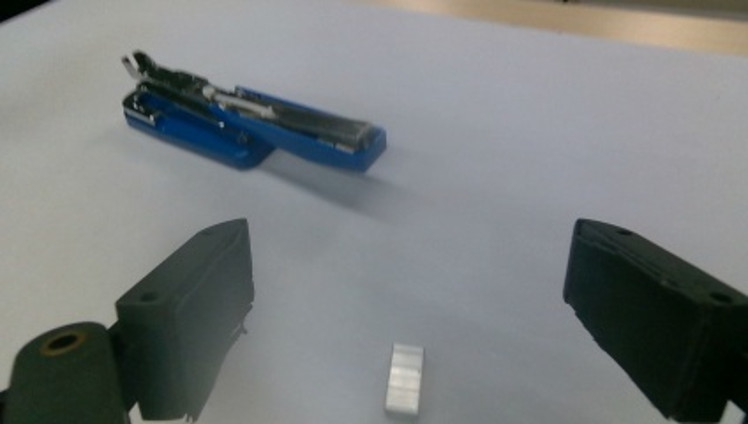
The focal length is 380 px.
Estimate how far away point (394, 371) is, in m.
0.147
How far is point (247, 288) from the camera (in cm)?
9.3
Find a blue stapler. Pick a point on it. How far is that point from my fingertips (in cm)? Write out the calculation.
Where the fingertips would meet: pixel (403, 233), depth ~ 11.2 cm
Blue stapler: pixel (231, 126), depth ~ 23.3 cm
Ahead = object depth - fingertip depth = 23.3 - 11.2 = 12.1 cm
Right of the fingertips ~ -9.5 cm
Down from the fingertips ~ -5.8 cm
Straight-line distance = sqrt(ahead**2 + right**2 + down**2) = sqrt(12.1**2 + (-9.5)**2 + (-5.8)**2) = 16.4 cm
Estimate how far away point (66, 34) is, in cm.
41.3
